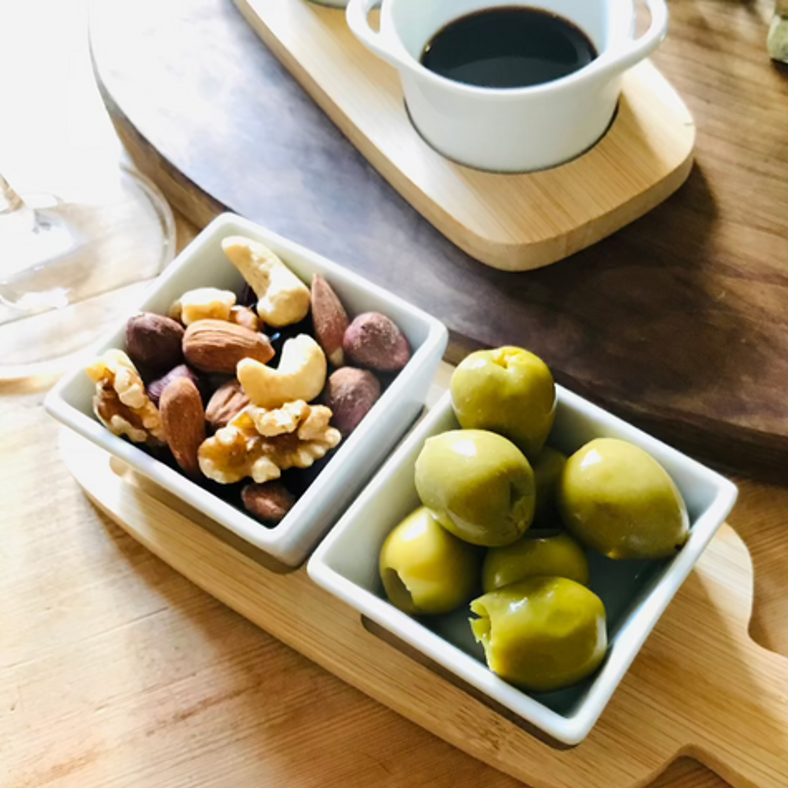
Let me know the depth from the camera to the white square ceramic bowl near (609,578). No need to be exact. 37 cm.
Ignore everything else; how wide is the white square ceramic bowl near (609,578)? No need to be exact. The white square ceramic bowl near (609,578): about 8 cm.
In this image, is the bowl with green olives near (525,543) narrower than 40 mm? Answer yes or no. no
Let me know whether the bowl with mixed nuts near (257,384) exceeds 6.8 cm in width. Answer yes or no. yes
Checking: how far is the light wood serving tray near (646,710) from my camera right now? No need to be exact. Roughly 37 cm from the viewpoint.
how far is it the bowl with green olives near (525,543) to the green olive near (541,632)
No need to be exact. approx 3 cm
